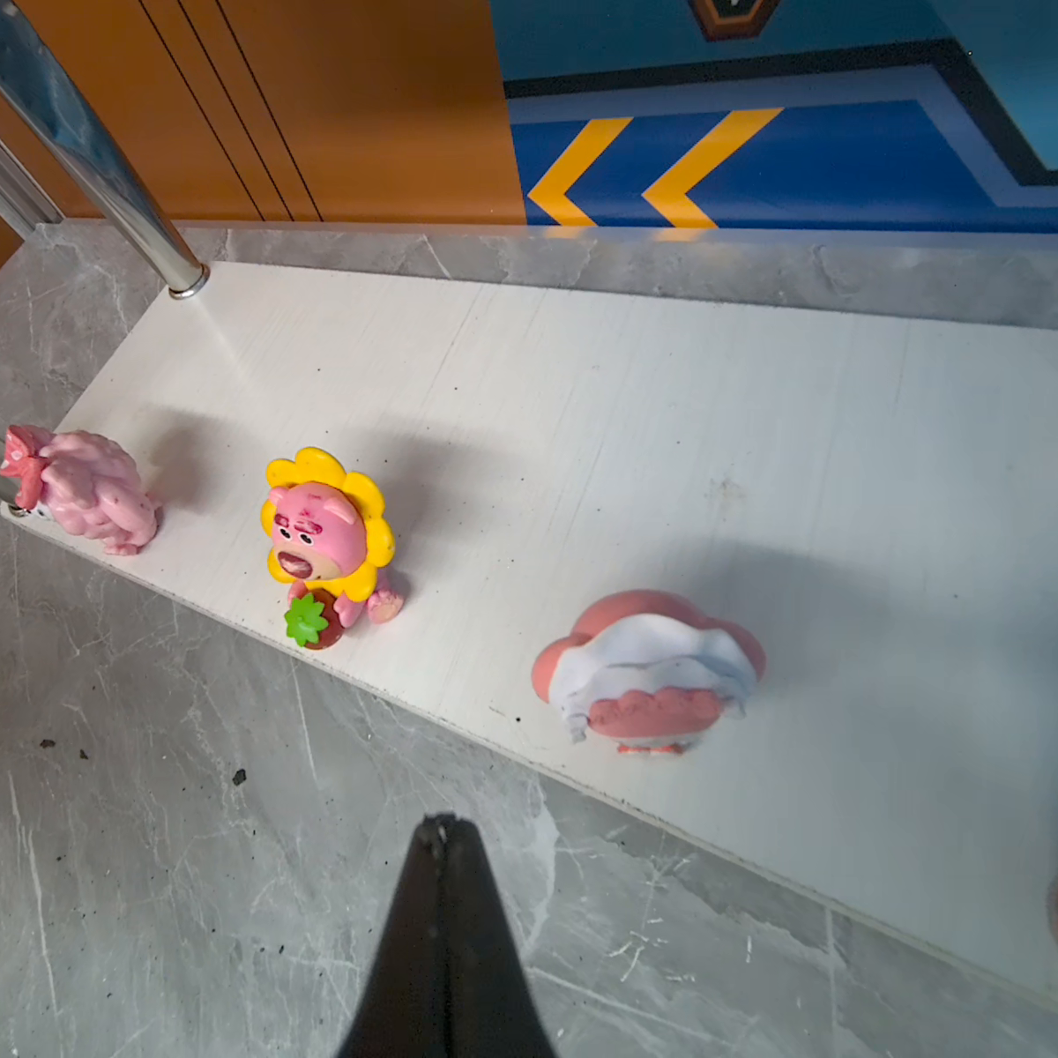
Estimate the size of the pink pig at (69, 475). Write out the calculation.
True span ≈ 6.9 cm
Edges: (6, 443), (156, 521)
Span in the image = √((156 − 6)² + (521 − 443)²) = 169 px
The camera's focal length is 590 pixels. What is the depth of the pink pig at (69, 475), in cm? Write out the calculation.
Depth = focal length × true span / span in the image = 590 × 6.9 / 169 = 24.1 cm
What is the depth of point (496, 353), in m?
0.286
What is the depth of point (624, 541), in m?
0.221
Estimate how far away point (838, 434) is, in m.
0.217
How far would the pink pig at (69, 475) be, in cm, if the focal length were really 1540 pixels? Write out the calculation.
Depth = focal length × true span / span in the image = 1540 × 6.9 / 169 = 62.9 cm
